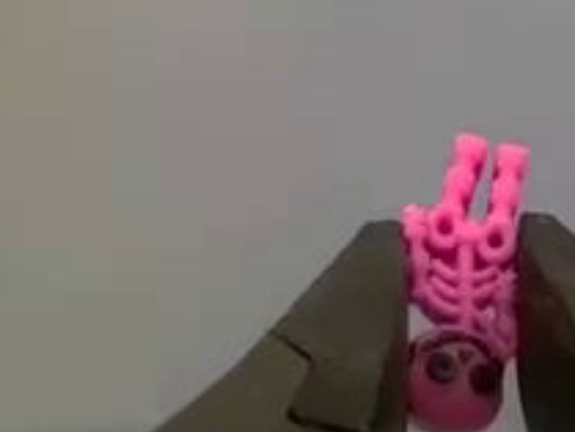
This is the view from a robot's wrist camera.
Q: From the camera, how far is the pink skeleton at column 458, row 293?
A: 10.1 cm.
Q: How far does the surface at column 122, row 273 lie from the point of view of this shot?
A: 15.9 cm.
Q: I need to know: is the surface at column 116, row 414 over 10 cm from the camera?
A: Yes.
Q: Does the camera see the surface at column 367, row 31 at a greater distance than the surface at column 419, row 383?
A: Yes.
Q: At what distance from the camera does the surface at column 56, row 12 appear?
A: 18.2 cm.
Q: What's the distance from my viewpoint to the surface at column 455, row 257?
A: 10.2 cm.
